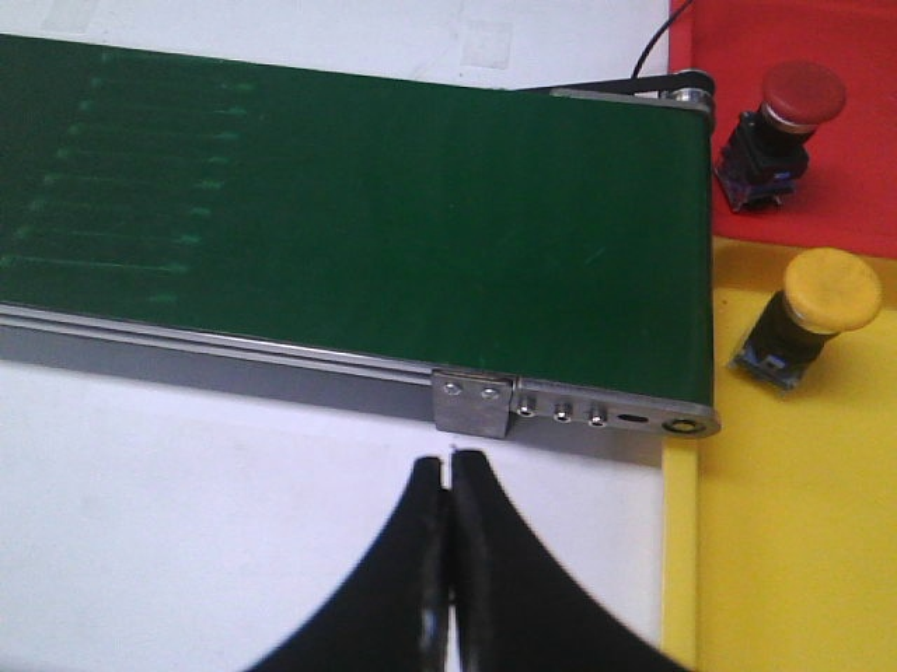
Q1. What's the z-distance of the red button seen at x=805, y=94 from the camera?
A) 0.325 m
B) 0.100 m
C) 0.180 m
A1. A)

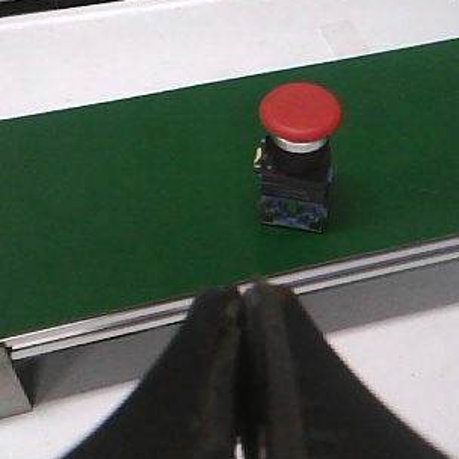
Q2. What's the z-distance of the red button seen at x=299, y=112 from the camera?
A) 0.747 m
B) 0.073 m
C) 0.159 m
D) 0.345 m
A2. D)

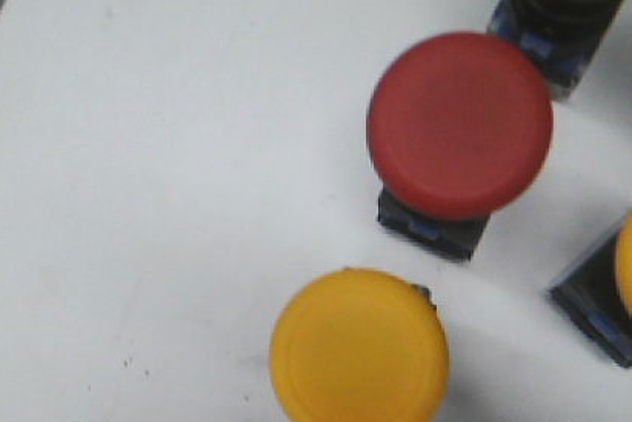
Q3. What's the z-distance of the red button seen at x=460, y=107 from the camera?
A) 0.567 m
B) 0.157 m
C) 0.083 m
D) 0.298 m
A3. B)

